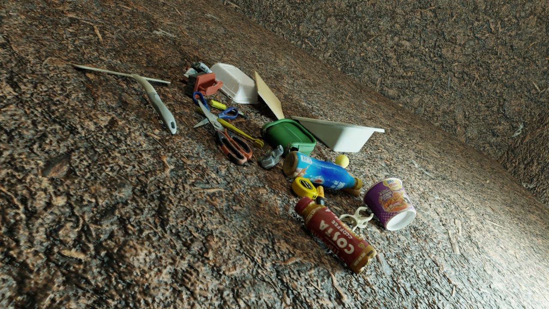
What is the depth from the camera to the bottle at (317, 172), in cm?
97.8
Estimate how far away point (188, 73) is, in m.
1.14
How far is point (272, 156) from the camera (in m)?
0.93
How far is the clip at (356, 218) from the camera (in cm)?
89.8
